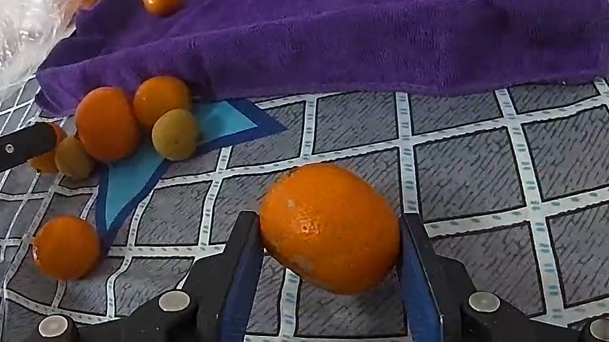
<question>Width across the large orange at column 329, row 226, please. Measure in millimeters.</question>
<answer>Approx. 38 mm.</answer>
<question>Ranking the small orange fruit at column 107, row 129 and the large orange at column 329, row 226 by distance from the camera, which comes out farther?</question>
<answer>The small orange fruit.</answer>
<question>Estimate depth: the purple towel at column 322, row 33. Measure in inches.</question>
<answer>Approx. 6.9 in.</answer>
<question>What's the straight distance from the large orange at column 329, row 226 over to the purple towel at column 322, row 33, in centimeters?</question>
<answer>Approx. 10.1 cm.</answer>
